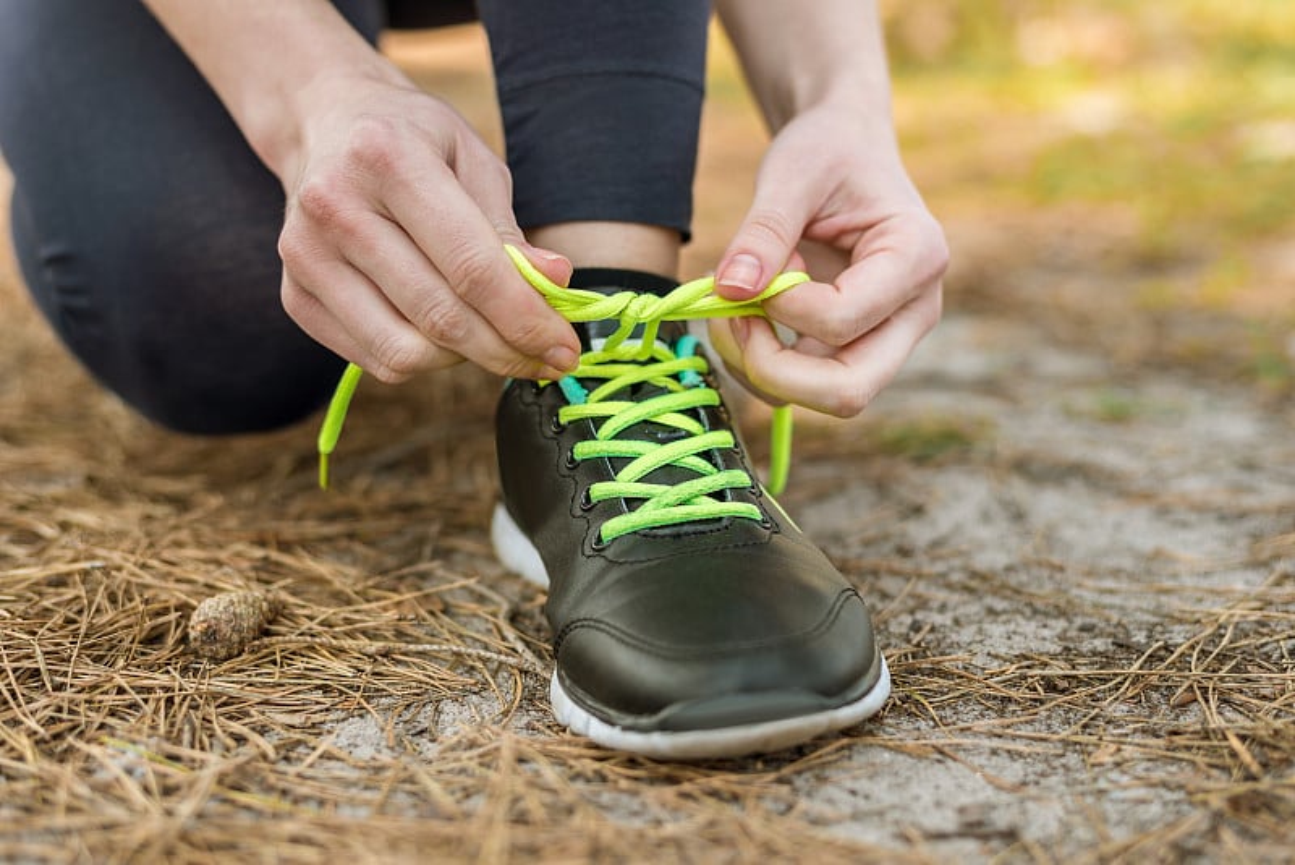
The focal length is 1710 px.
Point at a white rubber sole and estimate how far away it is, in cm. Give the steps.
Position in the image: (679, 741)
Edge pixels: (491, 540), (853, 724)
Size in the image = √((853 − 491)² + (724 − 540)²) = 406 px
Physical size ≈ 12.0 cm
Distance = focal length × physical size ÷ size in the image = 1710 × 12.0 ÷ 406 = 50.5 cm
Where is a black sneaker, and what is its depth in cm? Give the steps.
Position in the image: (672, 558)
Edge pixels: (575, 281), (779, 747)
Size in the image = √((779 − 575)² + (747 − 281)²) = 509 px
Physical size ≈ 16.1 cm
Distance = focal length × physical size ÷ size in the image = 1710 × 16.1 ÷ 509 = 54.1 cm
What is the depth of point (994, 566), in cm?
66.4
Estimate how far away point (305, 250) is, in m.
0.540
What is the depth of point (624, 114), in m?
0.625
